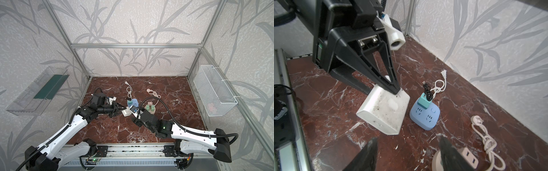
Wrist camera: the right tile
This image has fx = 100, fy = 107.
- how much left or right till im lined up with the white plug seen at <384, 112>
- Left: 2.5 centimetres
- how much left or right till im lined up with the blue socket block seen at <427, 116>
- Right: 7.2 centimetres
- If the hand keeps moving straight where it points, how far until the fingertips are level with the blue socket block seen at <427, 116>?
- 19.6 centimetres
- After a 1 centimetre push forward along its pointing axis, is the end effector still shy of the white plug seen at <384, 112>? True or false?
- True
